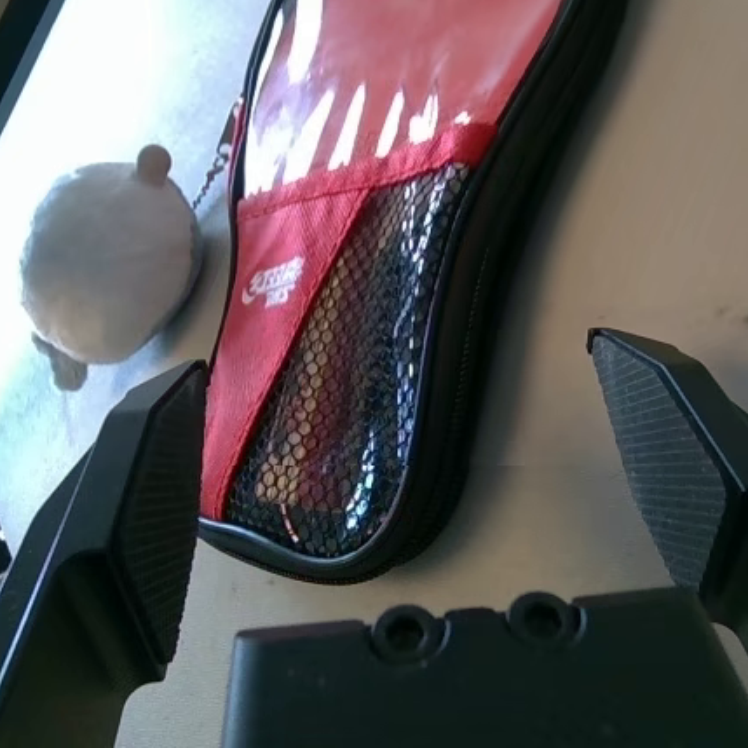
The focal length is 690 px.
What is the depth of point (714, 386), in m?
0.102
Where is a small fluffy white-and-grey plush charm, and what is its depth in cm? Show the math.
Position in the image: (112, 246)
Edges: (23, 302), (198, 227)
Size in pixels = √((198 - 23)² + (302 - 227)²) = 190 px
Physical size ≈ 7.8 cm
Depth = focal length × physical size / size in pixels = 690 × 7.8 / 190 = 28.3 cm
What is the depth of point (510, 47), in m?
0.184
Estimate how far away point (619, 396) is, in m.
0.125
